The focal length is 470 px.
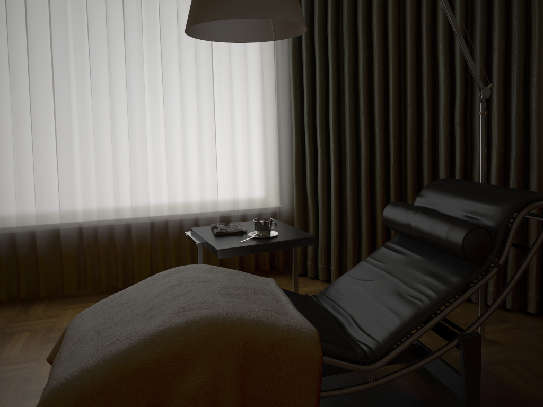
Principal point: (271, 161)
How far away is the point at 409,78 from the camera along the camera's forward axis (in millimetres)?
2810

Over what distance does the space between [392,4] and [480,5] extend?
19.4 inches

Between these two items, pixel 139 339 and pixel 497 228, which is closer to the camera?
pixel 139 339

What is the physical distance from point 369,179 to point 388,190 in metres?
0.15

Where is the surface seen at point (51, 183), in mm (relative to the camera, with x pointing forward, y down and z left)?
(2938, 140, 1379)

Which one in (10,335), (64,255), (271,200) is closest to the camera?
(10,335)

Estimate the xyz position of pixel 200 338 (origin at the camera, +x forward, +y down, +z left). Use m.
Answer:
(1.34, 0.51, 0.20)

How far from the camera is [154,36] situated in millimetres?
3011

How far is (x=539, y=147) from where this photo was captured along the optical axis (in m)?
2.46

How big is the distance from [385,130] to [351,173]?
1.11 feet

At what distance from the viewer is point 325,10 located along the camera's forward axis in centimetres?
304

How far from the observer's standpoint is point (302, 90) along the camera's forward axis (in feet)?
10.5

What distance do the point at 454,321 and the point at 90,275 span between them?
220 cm

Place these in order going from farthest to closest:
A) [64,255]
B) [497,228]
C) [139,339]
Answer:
[64,255] → [497,228] → [139,339]

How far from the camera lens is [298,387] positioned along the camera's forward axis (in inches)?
55.3

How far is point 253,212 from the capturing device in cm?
325

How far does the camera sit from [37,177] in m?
2.87

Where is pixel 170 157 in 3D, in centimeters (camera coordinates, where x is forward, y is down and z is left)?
(308, -3, 66)

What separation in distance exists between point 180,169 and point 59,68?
967 mm

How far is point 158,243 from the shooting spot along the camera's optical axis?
3.12m

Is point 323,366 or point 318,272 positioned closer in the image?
point 323,366

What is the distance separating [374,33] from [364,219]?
1.16 meters

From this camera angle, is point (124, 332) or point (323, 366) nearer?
point (124, 332)
